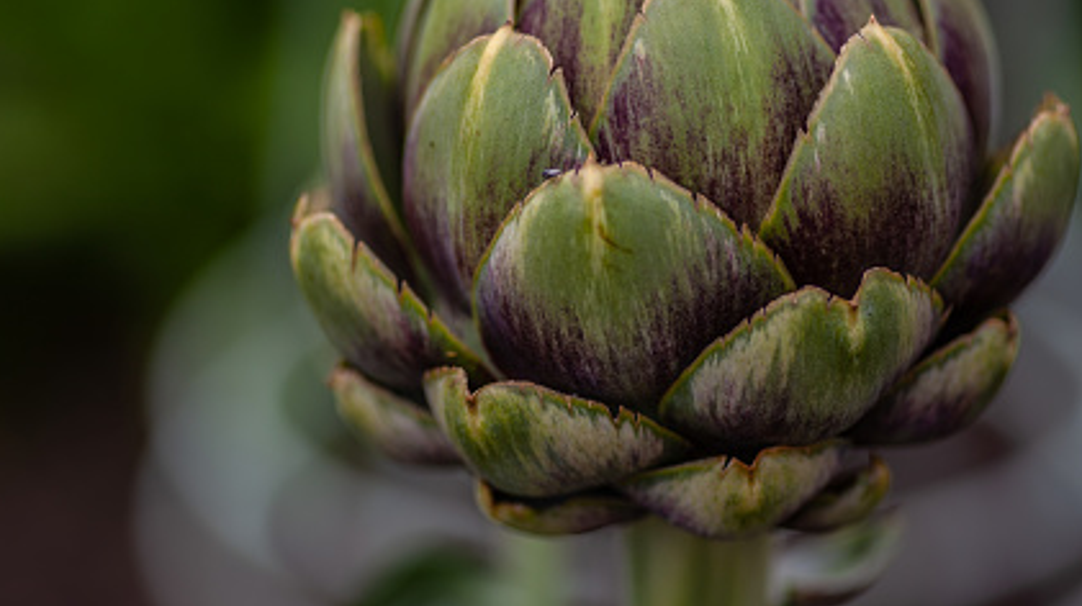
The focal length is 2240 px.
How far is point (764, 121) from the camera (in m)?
0.268
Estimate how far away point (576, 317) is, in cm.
26.3
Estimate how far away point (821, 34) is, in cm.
27.9
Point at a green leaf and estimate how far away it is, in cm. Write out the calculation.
Location: (615, 283)
Edges: (476, 309), (772, 258)
Apparent size = √((772 - 476)² + (309 - 258)²) = 300 px
Physical size ≈ 3.5 cm
Depth = focal length · physical size / apparent size = 2240 · 3.5 / 300 = 26.1 cm
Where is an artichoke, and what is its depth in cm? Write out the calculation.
Location: (672, 204)
Edges: (294, 242), (1073, 157)
Apparent size = √((1073 - 294)² + (242 - 157)²) = 784 px
Physical size ≈ 9.5 cm
Depth = focal length · physical size / apparent size = 2240 · 9.5 / 784 = 27.1 cm
